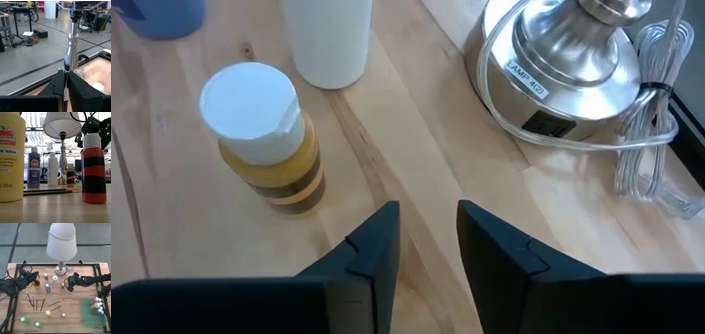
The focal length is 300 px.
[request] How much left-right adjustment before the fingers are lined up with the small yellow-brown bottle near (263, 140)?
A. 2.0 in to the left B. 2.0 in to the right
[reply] A.
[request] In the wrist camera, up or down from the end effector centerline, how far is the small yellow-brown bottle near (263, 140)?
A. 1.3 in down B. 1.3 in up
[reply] B.
